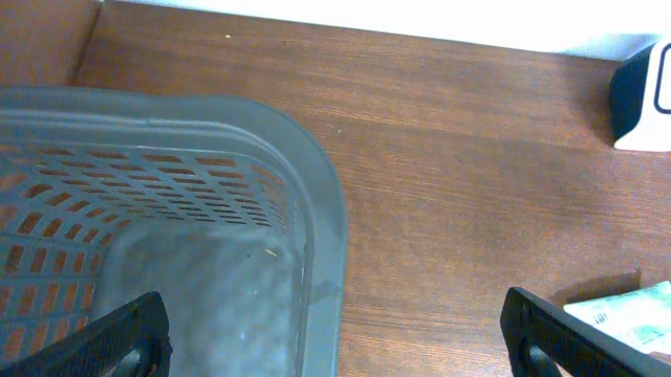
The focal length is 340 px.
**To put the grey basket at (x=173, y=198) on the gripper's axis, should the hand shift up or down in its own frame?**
down

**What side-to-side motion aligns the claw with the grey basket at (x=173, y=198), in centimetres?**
15.4 left

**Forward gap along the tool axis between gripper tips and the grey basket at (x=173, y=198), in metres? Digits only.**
0.212

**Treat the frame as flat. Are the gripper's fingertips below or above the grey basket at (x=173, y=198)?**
below

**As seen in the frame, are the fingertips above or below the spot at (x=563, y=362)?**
above

